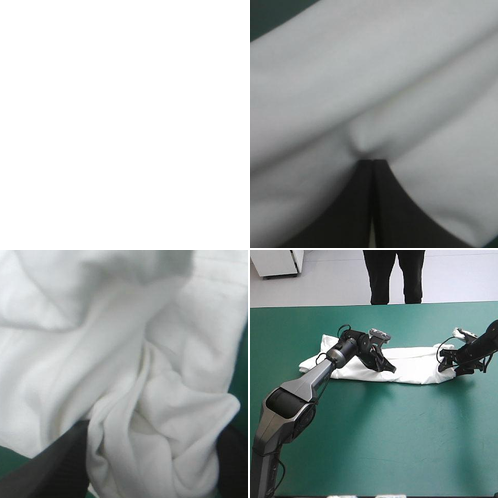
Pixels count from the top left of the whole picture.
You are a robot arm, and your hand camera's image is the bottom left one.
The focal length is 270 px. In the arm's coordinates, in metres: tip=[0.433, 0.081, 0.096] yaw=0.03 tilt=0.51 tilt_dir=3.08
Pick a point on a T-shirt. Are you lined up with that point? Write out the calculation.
T-shirt: pixel (113, 359)
Spot straight below the gripper: (154, 441)
Offset right in the picture ≈ -0.017 m
Offset up in the picture ≈ 0.037 m
Picture right, in the arm's axes = (cos(yaw), sin(yaw)) = (cos(0.03), sin(0.03)) = (1.000, 0.030)
Picture up, in the arm's axes = (-sin(yaw), cos(yaw)) = (-0.030, 1.000)
Move = offset right × picture right + offset up × picture up = -0.017 × (1.000, 0.030) + 0.037 × (-0.030, 1.000) = (-0.018, 0.036) m
New position = tip + move = (0.433, 0.081) + (-0.018, 0.036) = (0.415, 0.117) m
Distance to move = √((-0.018)² + 0.036²) = 0.040 m
Lined up (within 0.02 m)? 0.040 ≥ 0.02, so no
